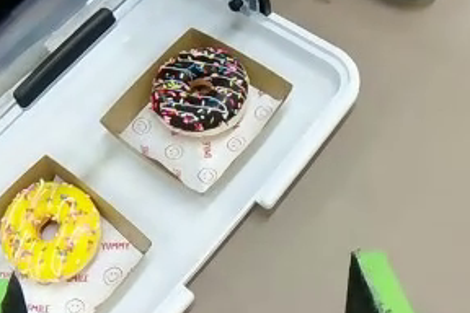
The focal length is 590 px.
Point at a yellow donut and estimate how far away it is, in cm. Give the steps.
Pixel: (54, 260)
Endpoints: (28, 276), (74, 185)
Apparent span = sqrt((74 - 28)**2 + (276 - 185)**2) = 102 px
True span ~ 9.2 cm
Depth = focal length * true span / apparent span = 590 * 9.2 / 102 = 53.2 cm
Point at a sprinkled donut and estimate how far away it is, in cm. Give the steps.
Pixel: (199, 93)
Endpoints: (152, 92), (248, 92)
Apparent span = 248 - 152 = 96 px
True span ~ 9.2 cm
Depth = focal length * true span / apparent span = 590 * 9.2 / 96 = 56.5 cm
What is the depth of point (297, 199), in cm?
53.1
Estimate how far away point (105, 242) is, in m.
0.526
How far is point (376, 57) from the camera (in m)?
0.597
